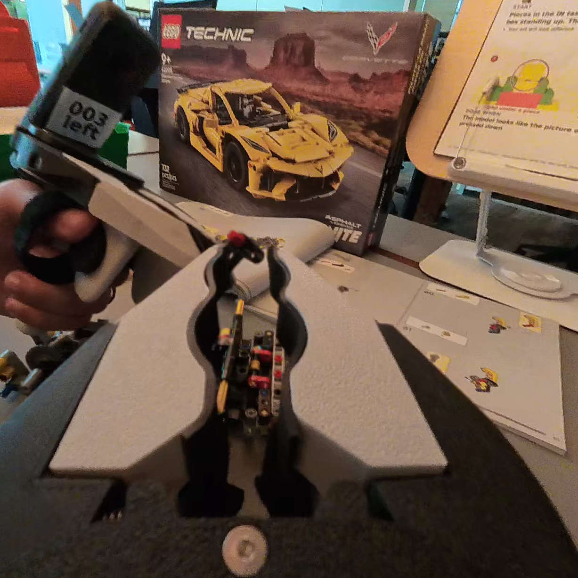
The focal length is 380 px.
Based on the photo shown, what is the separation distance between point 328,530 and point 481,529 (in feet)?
0.077

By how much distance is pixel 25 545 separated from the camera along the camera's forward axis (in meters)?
0.050

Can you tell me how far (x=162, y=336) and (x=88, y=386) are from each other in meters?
0.020

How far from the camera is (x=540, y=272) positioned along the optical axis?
0.510 m

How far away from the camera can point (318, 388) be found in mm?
79

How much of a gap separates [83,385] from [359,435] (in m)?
0.056

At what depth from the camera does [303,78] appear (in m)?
0.464

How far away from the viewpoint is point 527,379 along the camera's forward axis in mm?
332

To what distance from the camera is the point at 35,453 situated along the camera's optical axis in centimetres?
6.1

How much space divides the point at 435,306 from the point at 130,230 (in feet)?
1.120

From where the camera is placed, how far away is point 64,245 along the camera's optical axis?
0.179 m

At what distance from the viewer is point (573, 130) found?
1.230 feet

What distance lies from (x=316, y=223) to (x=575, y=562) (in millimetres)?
461

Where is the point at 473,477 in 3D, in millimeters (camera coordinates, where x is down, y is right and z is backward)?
(31, 29, -65)

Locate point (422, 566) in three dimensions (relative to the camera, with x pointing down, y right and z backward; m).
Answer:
(0.035, 0.016, -0.050)

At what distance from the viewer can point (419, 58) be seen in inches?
16.30

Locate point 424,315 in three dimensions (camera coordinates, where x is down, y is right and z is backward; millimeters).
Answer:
(27, 133, -398)
